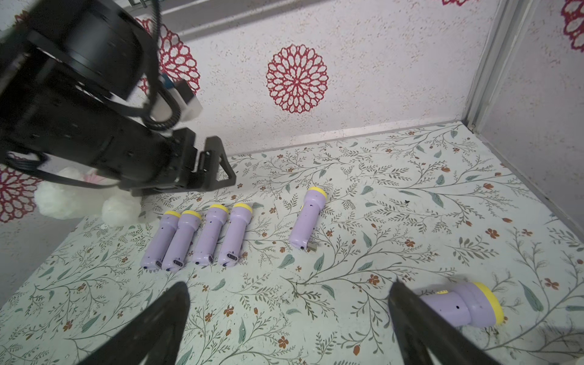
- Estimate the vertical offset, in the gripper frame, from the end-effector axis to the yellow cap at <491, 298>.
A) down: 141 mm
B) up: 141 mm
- A
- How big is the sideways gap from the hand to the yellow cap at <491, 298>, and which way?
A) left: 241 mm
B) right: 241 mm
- B
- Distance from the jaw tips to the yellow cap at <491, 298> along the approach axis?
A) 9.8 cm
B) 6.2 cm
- A
